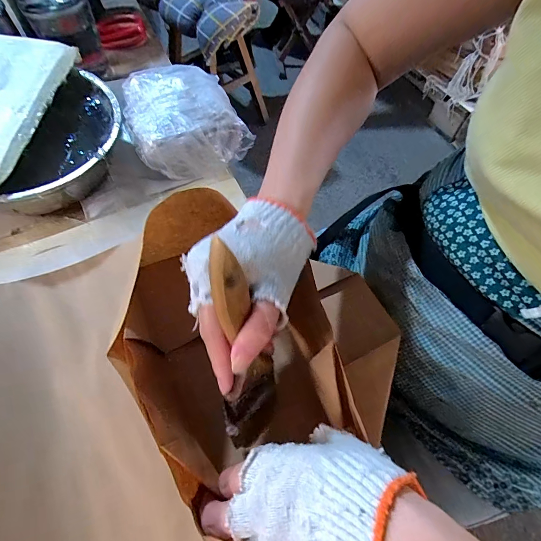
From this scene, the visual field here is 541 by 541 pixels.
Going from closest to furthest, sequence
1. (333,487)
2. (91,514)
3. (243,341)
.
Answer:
1. (333,487)
2. (243,341)
3. (91,514)

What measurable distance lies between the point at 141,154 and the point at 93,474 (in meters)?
0.317

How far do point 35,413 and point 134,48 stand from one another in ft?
1.900

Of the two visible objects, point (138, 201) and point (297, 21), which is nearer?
point (138, 201)

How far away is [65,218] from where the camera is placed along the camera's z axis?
0.405 m

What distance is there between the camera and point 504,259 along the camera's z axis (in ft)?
0.823

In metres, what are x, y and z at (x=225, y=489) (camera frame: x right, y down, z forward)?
(-0.030, 0.143, 0.223)

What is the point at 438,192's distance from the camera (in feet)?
1.024

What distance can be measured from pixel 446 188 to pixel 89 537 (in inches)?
15.98

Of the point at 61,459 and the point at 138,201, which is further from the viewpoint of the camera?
the point at 138,201

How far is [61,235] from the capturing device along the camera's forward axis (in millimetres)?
398

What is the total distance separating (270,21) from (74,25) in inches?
60.13

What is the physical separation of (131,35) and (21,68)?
25.4 centimetres

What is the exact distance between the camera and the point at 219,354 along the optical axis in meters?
0.226

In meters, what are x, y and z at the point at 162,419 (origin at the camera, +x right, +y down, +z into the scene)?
(-0.071, 0.097, 0.223)

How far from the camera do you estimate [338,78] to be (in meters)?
0.287

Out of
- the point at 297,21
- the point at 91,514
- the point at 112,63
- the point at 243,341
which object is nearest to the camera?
the point at 243,341

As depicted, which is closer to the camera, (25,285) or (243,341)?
(243,341)

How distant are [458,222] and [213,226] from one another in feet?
0.721

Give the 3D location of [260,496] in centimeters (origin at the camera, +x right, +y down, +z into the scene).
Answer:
(-0.6, 13.2, 19.8)

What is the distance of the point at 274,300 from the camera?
0.217m

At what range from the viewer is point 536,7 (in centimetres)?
17.8

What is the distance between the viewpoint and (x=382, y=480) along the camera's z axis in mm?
167
